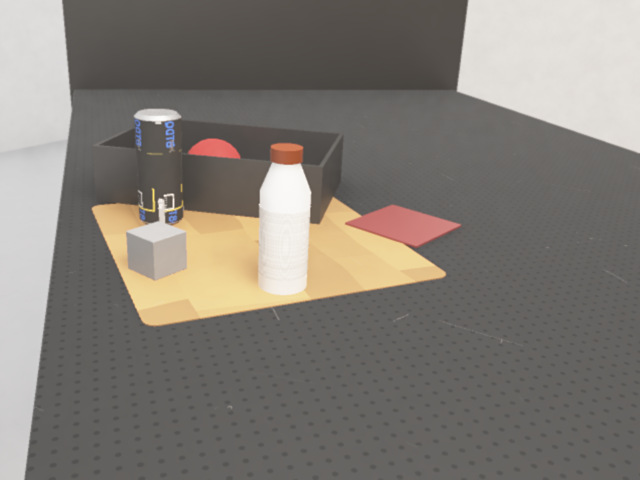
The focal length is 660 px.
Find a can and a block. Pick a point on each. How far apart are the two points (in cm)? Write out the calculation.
Can: at (159, 165), depth ≈ 76.7 cm
Block: at (156, 250), depth ≈ 64.8 cm
Difference across the image ≈ 10.0 cm
Depth difference = 76.7 − 64.8 = 11.9 cm
Distance = √(difference across the image² + depth difference²) = √(10.0² + 11.9²) = 15.5 cm
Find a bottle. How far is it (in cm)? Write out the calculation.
Position in the image: (284, 223)
Edges: (281, 294), (287, 143)
Span in the image = √((287 − 281)² + (294 − 143)²) = 151 px
Physical span ≈ 14.6 cm
Distance from the camera = focal length × physical span / span in the image = 660 × 14.6 / 151 = 63.8 cm
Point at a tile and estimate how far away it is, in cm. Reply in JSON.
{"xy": [403, 225], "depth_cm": 83.8}
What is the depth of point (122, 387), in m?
0.49
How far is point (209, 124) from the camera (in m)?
1.01
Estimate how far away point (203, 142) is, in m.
0.88
